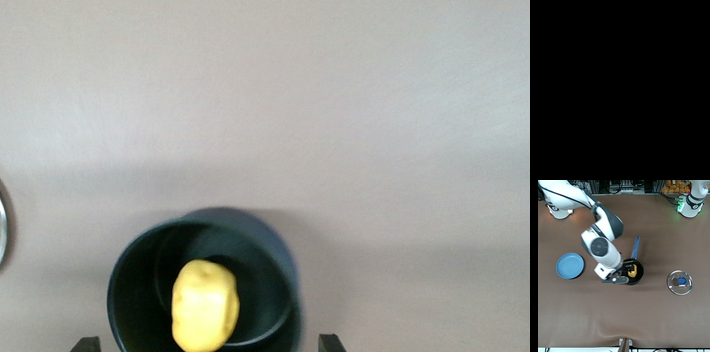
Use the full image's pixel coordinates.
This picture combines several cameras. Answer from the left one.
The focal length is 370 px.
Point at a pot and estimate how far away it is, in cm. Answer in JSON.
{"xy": [137, 310], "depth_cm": 35.8}
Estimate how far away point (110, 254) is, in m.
0.42
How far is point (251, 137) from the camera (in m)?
0.36
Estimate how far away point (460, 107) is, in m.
0.32
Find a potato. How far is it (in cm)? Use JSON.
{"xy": [204, 306], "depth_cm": 32.4}
